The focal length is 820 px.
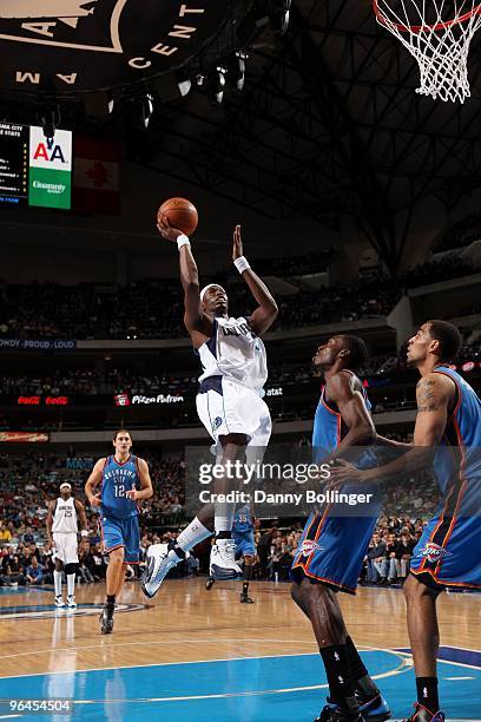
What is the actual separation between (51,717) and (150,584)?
92 cm

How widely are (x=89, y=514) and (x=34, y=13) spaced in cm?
2090

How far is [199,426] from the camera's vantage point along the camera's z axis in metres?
35.0

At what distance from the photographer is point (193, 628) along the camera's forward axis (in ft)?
31.7

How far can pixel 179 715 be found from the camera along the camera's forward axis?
4836 mm

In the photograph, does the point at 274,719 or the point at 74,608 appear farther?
the point at 74,608

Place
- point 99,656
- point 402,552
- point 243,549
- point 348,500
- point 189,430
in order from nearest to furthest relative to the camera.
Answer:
point 348,500 < point 243,549 < point 99,656 < point 402,552 < point 189,430

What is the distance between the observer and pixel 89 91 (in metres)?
9.95

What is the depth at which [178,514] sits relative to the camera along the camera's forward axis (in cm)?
2234

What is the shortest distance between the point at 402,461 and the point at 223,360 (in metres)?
1.27

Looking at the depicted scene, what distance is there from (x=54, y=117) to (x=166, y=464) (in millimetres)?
21729

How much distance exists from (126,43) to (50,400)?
92.3 ft

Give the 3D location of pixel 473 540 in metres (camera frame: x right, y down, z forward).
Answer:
(1.14, 0.88, 4.05)

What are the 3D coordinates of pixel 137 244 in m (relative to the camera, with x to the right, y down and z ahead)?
(-4.82, -5.42, 38.53)

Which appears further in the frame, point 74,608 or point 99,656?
point 74,608

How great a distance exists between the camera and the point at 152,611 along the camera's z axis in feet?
38.8

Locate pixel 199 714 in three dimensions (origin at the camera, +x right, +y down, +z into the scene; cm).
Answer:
(-24, 208, 486)

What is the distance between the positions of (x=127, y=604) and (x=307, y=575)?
940cm

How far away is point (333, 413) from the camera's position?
15.3 ft

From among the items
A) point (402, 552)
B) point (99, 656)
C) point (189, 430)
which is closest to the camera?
point (99, 656)

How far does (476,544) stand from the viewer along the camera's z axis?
13.3 ft

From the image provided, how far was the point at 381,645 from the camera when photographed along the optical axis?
25.6 ft

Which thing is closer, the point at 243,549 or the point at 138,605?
the point at 243,549
